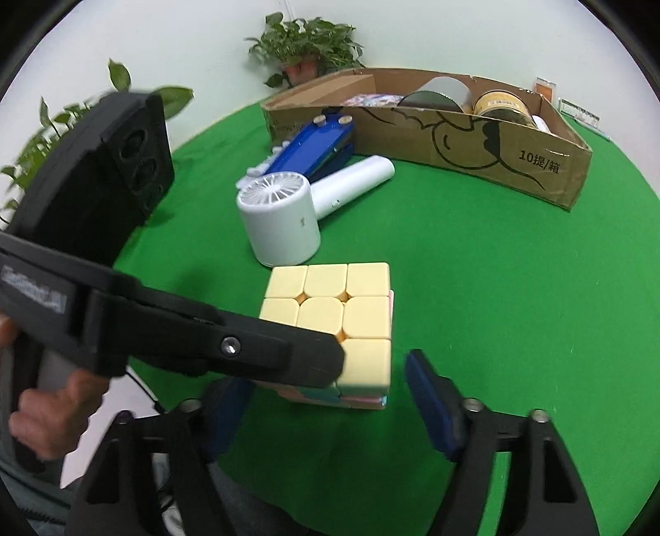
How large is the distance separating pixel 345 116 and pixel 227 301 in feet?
0.821

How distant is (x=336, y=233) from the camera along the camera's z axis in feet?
0.710

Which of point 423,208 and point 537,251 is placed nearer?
point 537,251

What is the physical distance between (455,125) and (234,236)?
0.263m

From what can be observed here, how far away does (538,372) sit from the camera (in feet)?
0.376

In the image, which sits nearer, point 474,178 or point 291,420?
point 291,420

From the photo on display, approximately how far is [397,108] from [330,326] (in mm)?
250

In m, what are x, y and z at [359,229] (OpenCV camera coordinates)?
(0.025, -0.050, 0.213)

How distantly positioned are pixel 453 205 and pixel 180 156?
0.689 meters

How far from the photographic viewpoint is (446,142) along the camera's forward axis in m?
0.224

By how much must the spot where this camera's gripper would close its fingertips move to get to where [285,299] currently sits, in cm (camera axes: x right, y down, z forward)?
(-2.5, -3.0, 0.6)

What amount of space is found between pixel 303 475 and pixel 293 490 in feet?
0.038

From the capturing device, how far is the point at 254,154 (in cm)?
38.8

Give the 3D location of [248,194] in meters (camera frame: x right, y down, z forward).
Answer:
(-0.063, -0.072, 0.179)

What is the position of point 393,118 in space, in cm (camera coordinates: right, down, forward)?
(7.0, -19.1, 23.6)

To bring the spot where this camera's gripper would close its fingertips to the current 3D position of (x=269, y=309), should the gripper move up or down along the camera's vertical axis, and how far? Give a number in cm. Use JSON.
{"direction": "up", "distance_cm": 2.5}

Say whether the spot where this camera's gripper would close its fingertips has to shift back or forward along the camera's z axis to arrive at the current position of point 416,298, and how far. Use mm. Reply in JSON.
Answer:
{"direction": "forward", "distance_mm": 36}

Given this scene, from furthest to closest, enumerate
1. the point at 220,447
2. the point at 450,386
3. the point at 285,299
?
the point at 285,299 > the point at 450,386 > the point at 220,447

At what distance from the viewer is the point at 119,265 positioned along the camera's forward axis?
0.933 ft

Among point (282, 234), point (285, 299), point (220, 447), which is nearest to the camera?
point (220, 447)

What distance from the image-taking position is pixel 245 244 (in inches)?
9.48

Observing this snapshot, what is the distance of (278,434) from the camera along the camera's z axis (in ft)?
0.431

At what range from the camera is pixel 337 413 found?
0.134 meters

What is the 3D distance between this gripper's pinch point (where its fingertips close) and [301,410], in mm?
41

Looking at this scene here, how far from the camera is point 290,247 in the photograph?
7.54 inches

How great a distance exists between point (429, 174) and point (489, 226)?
0.098 metres
